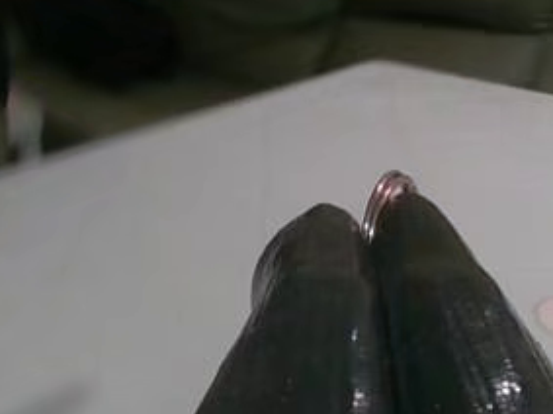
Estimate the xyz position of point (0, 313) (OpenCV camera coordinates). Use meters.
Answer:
(-0.137, 0.053, 0.397)

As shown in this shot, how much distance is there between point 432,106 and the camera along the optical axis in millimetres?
798

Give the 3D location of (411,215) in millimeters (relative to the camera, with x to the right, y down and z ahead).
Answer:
(15, 1, 89)

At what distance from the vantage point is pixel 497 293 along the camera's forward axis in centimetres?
7.4

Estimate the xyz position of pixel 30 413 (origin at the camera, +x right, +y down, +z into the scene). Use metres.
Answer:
(-0.101, 0.085, 0.328)

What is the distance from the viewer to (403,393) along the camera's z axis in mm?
65

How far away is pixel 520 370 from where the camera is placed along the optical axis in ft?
0.210

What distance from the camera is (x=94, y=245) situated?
0.466m

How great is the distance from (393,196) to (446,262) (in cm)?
1.9

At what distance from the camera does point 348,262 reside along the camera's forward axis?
79 mm

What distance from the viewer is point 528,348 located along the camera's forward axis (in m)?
0.068

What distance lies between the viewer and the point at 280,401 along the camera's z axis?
0.062 meters

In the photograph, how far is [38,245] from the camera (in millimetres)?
466
